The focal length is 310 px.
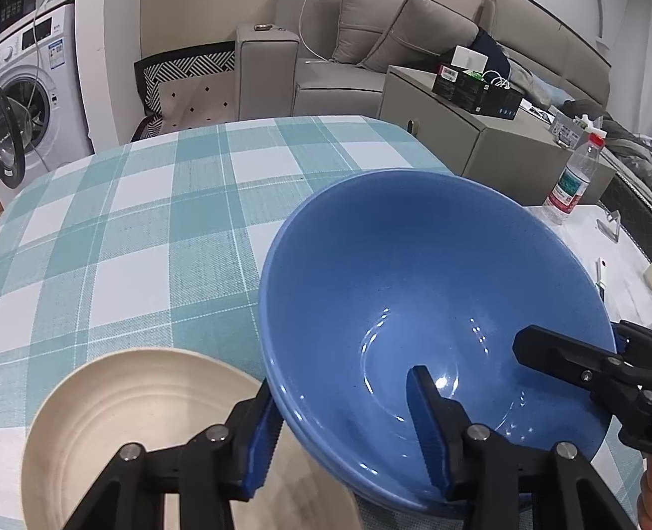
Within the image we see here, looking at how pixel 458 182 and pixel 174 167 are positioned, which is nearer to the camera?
pixel 458 182

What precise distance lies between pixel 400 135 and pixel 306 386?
1.488 feet

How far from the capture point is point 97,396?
13.6 cm

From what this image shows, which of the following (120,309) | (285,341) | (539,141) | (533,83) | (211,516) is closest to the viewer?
(211,516)

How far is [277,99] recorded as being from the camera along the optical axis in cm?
90.9

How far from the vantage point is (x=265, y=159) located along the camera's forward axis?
14.25 inches

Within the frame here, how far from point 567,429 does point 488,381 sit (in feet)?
0.203

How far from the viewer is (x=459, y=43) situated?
1.018m

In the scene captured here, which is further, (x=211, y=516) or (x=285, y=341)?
(x=285, y=341)

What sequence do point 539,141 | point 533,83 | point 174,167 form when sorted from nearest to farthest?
point 174,167
point 539,141
point 533,83

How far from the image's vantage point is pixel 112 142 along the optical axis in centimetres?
99.5

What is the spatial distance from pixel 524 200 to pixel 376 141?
46.7 cm

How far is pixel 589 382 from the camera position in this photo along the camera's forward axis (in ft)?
0.280

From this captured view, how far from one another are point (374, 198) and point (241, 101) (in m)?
0.925

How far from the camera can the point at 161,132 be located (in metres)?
1.387

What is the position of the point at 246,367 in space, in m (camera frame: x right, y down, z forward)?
(-0.053, 0.066, 0.188)

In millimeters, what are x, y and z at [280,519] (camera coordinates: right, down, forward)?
(-27, 129, 117)

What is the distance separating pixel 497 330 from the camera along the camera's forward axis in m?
0.163

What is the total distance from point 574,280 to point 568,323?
0.080 feet

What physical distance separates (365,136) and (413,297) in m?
0.336

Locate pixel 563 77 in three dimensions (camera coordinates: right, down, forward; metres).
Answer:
(1.840, -1.591, 1.565)

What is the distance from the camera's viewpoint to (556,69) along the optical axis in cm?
151.1
